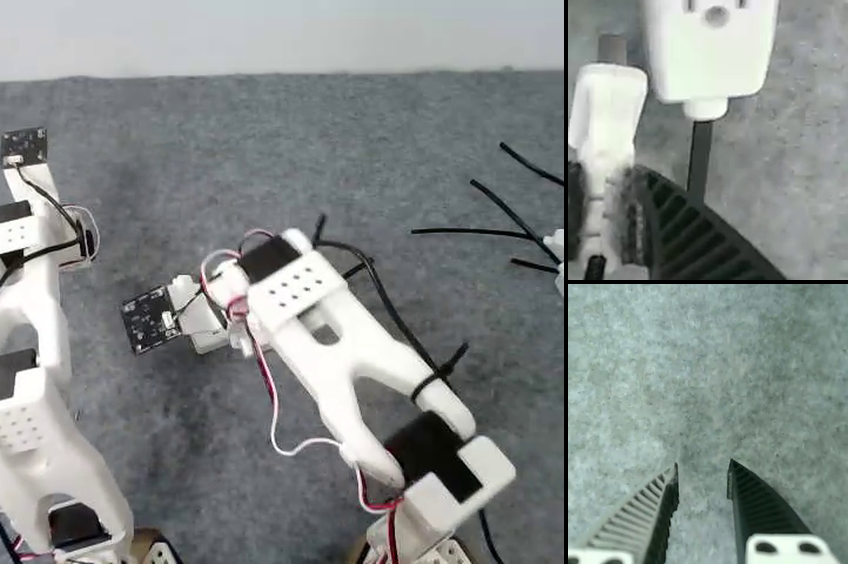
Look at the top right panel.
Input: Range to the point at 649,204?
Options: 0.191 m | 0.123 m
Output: 0.123 m
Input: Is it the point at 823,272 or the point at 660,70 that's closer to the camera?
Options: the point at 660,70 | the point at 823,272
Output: the point at 660,70
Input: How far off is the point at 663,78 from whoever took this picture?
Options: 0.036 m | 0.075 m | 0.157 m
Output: 0.157 m
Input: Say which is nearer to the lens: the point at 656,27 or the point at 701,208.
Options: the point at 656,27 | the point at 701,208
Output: the point at 701,208
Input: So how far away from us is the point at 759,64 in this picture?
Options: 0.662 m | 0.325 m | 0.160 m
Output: 0.160 m
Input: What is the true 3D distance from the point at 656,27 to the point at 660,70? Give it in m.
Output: 0.011 m.
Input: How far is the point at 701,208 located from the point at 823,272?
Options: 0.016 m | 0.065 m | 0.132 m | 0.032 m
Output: 0.132 m
